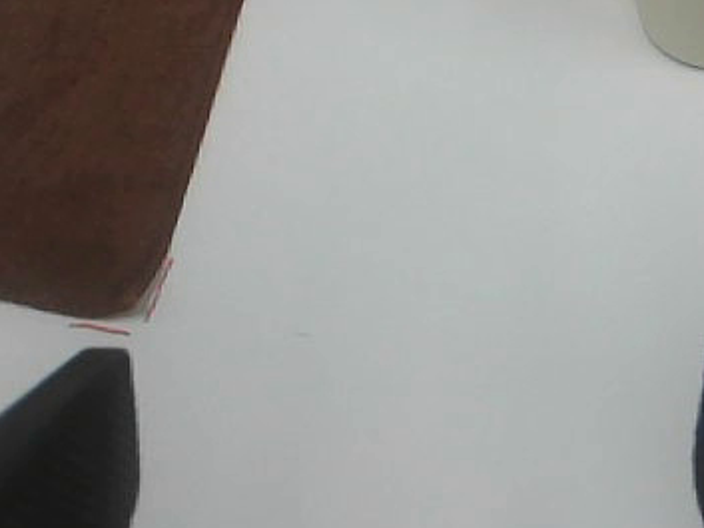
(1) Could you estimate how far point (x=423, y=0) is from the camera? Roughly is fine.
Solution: About 48 centimetres.
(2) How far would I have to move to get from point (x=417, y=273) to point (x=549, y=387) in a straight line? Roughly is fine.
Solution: I'd say 7 centimetres.
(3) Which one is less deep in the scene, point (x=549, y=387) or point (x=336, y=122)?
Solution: Point (x=549, y=387), by the look of it.
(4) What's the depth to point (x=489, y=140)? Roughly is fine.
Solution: Approximately 44 centimetres.
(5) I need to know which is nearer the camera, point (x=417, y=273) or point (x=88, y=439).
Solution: Closer: point (x=88, y=439)
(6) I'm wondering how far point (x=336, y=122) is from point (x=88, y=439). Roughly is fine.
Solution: 35 centimetres
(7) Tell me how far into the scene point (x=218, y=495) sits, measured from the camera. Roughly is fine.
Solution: 36 centimetres.
